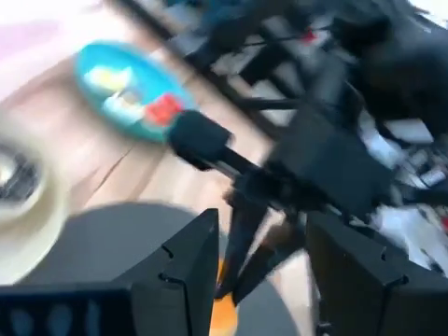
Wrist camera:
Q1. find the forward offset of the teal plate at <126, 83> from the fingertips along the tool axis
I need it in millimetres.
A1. 359 mm

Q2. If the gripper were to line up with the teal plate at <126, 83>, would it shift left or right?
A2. left

